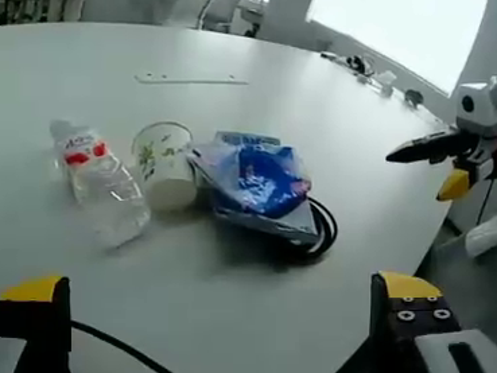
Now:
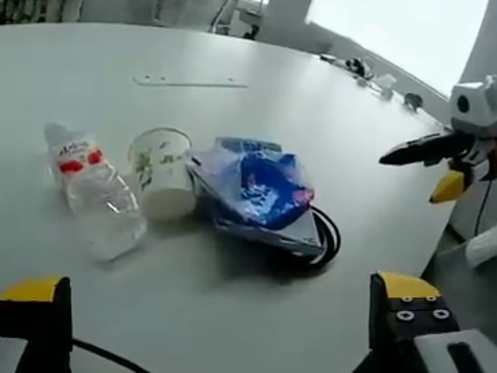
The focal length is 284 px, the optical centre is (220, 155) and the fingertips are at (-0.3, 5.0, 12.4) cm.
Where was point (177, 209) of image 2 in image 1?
[179, 199]
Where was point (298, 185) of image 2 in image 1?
[295, 177]
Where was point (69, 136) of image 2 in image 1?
[74, 131]
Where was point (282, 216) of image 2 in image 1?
[279, 205]
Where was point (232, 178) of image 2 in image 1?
[231, 169]
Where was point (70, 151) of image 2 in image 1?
[76, 144]
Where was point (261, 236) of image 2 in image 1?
[260, 224]
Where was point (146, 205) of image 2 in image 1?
[149, 194]
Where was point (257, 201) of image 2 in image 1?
[256, 191]
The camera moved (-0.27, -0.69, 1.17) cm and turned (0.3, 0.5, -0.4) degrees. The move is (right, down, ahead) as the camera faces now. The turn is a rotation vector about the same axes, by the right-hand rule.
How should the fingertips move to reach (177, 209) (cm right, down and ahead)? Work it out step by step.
In image 1: (179, 199)
Lens distortion: small
Corrected for the turn = (179, 199) rotated by (-0.3, -0.5, 0.4) degrees = (176, 200)
Parallax in y = 200 - 209 = -9 px, too small to triangulate
Depth ≈ 27.6 cm
Right of the camera = (x - centre x) * depth / focal length = (177 - 220) * 27.6 / 284 = -4.2 cm
Down from the camera = (y - centre y) * depth / focal length = (209 - 155) * 27.6 / 284 = 5.2 cm
Offset = (right, down, depth) - fingertips = (-4.2, 5.2, 27.6) - (-0.3, 5.0, 12.4) = (-3.9, 0.2, 15.2) cm
Between the fingers? no
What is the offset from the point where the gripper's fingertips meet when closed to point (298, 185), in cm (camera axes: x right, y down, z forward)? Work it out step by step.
In image 1: (295, 177)
Lens distortion: small
Corrected for the turn = (295, 177) rotated by (-0.3, -0.5, 0.4) degrees = (292, 179)
Parallax in x = 292 - 298 = -6 px, too small to triangulate
Depth ≈ 32.9 cm
Right of the camera ≈ 9.2 cm
Down from the camera ≈ 3.5 cm
Offset = (right, down, depth) - fingertips = (9.2, 3.5, 32.9) - (-0.3, 5.0, 12.4) = (9.5, -1.5, 20.5) cm
Between the fingers? no
